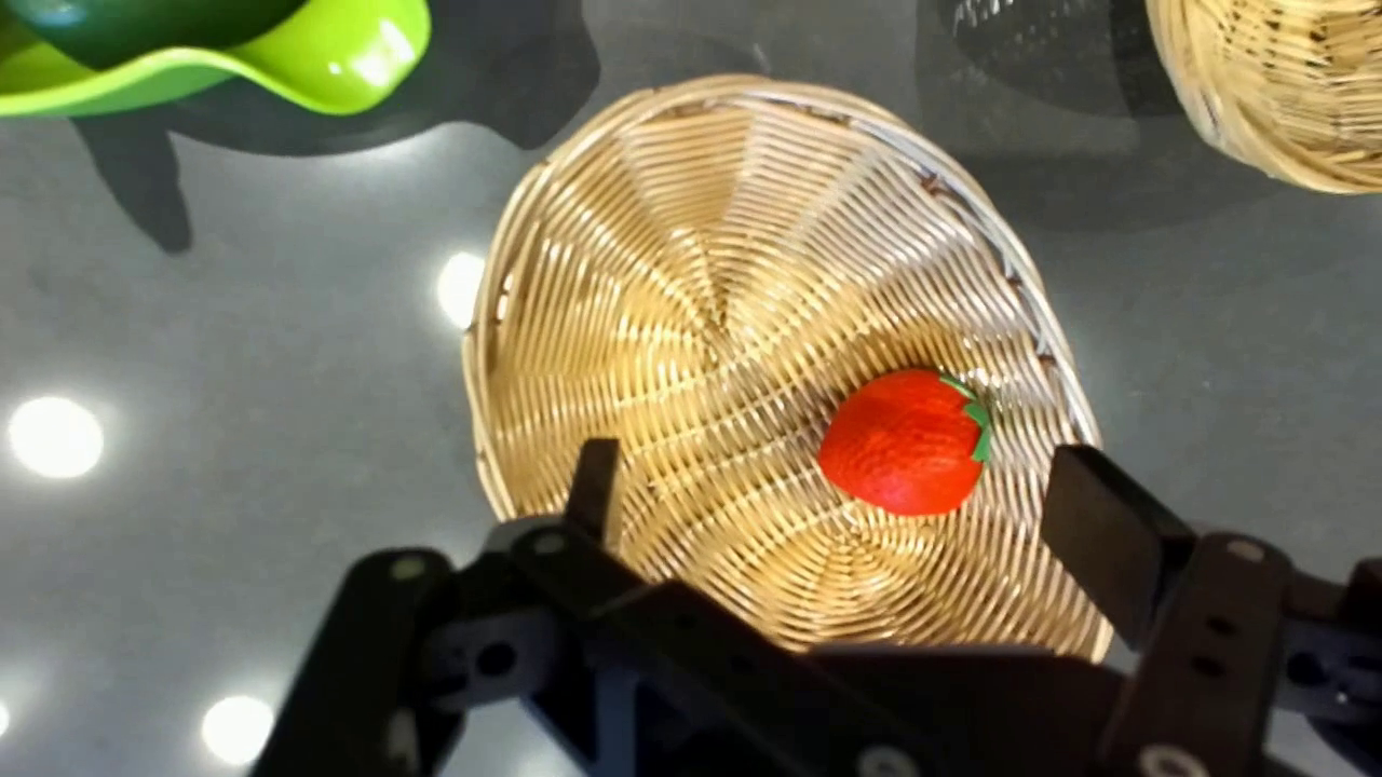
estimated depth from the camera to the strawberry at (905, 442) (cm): 22.9
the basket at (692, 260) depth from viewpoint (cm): 25.0
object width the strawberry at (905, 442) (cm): 4.5
